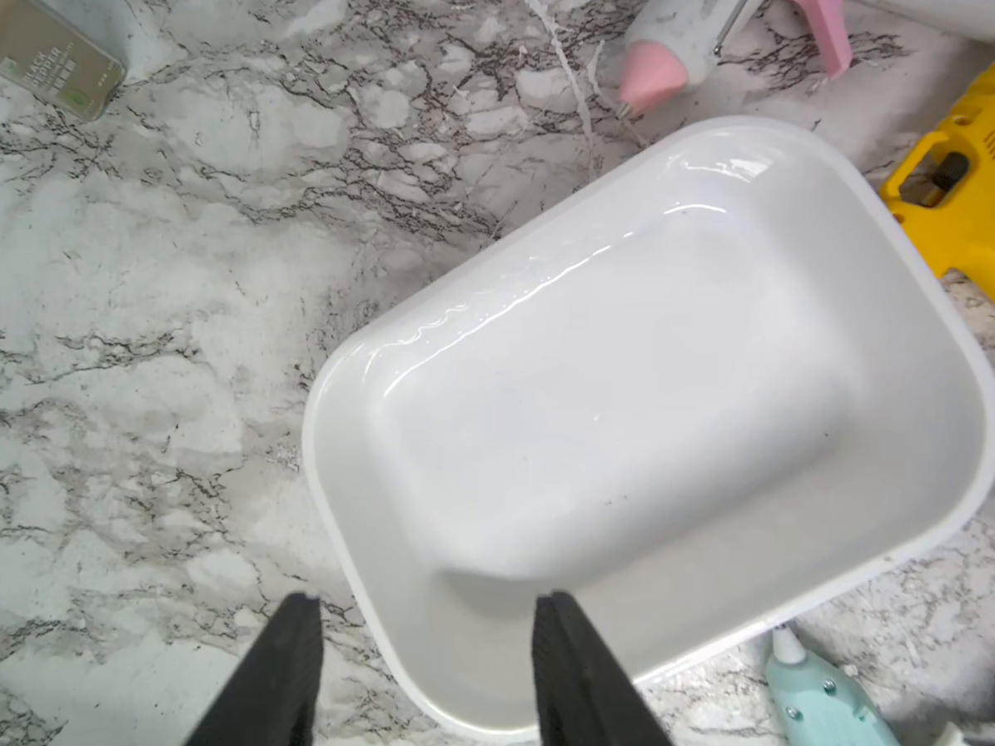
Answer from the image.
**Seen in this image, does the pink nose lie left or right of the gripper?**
right

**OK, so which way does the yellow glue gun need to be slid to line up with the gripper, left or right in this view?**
left

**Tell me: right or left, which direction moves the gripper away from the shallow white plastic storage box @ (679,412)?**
left

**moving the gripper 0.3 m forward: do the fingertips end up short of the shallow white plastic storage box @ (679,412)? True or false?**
false

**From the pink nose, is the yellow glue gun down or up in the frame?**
down

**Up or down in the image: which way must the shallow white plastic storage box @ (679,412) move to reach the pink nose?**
up

